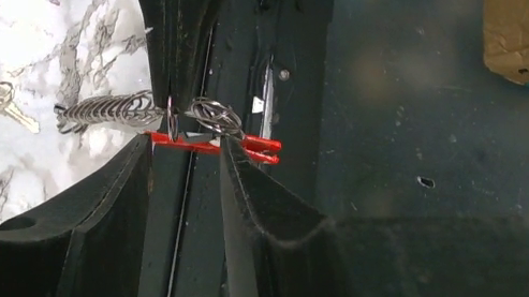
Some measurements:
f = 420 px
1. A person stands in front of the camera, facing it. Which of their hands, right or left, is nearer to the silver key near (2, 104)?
right
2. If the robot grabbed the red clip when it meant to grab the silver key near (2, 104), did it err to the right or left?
right
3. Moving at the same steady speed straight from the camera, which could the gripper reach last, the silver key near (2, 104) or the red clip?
the silver key
